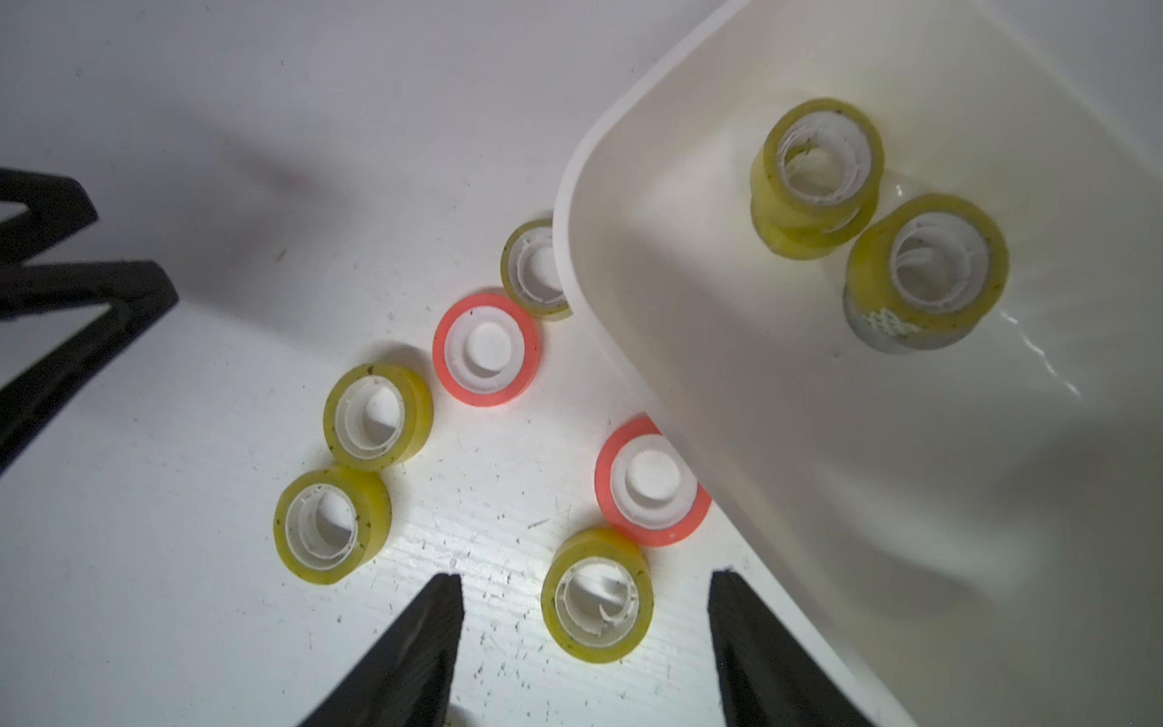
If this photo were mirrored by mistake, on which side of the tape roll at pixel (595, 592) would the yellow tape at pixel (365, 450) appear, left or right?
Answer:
right
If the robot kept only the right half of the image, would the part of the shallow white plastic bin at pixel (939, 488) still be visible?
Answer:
yes
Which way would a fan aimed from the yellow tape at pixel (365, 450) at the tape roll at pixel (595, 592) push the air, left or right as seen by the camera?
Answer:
right
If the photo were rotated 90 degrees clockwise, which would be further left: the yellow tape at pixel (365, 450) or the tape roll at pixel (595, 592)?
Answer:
the tape roll
